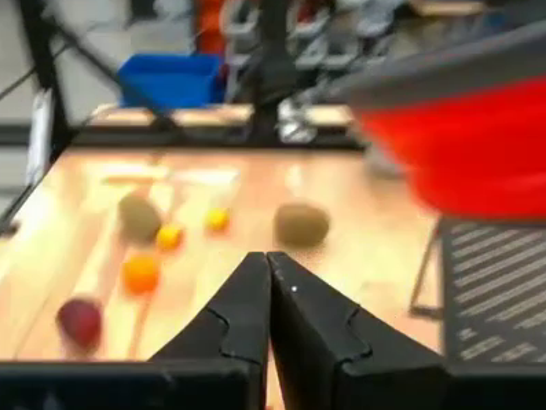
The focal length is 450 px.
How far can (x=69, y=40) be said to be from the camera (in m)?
0.647

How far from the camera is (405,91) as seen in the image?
163mm

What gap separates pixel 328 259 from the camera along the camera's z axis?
554 mm

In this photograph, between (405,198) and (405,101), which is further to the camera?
(405,198)

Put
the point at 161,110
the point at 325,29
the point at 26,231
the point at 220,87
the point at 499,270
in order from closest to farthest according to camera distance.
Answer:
the point at 499,270 < the point at 26,231 < the point at 161,110 < the point at 325,29 < the point at 220,87

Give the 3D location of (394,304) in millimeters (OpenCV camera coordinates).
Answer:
(128, 107, 500)

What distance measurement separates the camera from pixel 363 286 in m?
0.518

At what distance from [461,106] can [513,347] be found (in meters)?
0.200

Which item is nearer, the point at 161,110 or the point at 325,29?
the point at 161,110

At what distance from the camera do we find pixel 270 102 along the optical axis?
0.741m

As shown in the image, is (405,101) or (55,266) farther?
(55,266)

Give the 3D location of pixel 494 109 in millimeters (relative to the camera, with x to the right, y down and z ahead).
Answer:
(71, -31, 151)

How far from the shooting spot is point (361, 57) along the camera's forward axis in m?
2.306

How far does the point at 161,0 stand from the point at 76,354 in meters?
2.643

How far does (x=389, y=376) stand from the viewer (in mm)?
46

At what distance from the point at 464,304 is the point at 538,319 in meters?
0.044

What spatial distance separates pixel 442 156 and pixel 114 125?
0.736 meters

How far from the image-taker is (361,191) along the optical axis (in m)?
0.675

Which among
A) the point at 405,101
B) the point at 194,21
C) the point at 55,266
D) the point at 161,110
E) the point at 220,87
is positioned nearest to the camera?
the point at 405,101

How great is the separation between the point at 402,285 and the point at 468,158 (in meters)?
0.377

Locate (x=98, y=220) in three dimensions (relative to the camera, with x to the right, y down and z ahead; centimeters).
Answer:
(-24.4, 2.2, 59.5)

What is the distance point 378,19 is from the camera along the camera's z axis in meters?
2.186

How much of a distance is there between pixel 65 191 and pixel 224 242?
0.277 m
